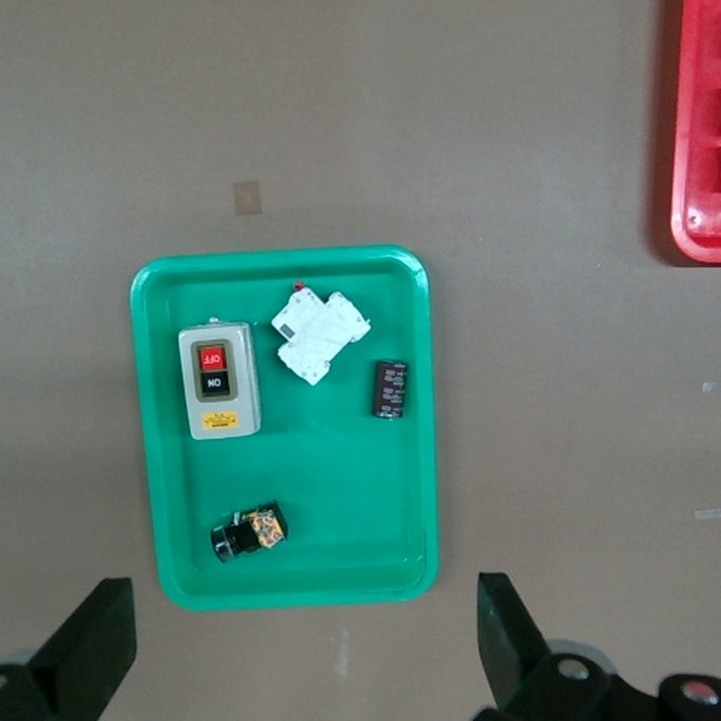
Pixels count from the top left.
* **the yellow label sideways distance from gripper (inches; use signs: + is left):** 4
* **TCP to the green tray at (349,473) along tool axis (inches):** 16
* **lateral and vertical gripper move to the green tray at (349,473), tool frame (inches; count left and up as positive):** -1, -3
